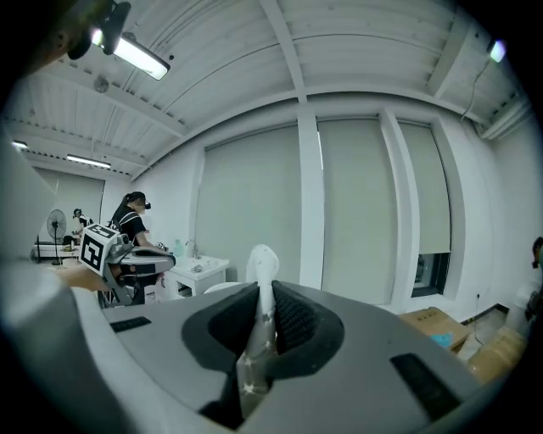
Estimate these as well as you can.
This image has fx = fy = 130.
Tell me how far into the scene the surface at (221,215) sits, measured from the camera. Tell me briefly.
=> Estimated at 162 cm.
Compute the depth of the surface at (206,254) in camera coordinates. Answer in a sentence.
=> I'd say 168 cm.
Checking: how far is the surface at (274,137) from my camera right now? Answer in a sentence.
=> The surface at (274,137) sits about 144 cm away.
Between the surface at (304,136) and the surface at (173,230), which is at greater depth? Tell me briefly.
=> The surface at (173,230).
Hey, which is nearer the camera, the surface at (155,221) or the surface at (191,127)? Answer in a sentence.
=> The surface at (191,127) sits closer.
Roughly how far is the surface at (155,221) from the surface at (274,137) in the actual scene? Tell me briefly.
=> Somewhere around 263 cm.
